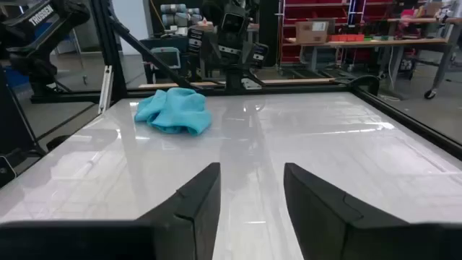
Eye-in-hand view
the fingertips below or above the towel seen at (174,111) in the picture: below
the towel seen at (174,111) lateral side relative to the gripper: left
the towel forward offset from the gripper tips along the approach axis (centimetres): 36.1
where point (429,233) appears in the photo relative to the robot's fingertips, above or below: below
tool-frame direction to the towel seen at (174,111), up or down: down
